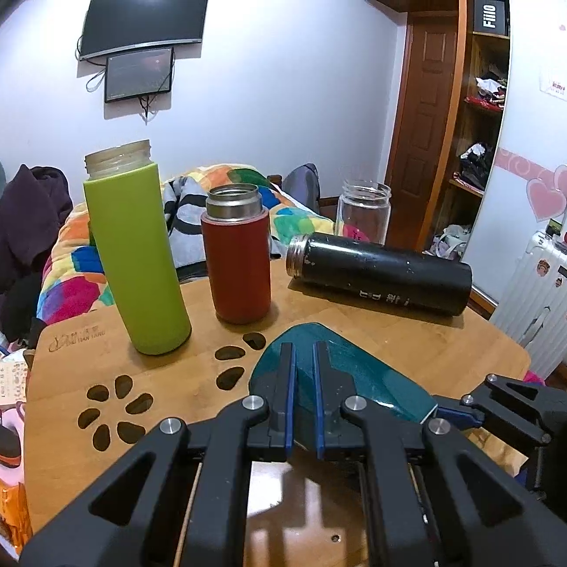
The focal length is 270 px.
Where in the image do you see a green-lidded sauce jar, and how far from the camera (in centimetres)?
not in frame
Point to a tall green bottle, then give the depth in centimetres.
column 139, row 263, 17.4 centimetres
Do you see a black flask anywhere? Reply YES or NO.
YES
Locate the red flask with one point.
column 237, row 259
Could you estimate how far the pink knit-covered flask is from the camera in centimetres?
not in frame
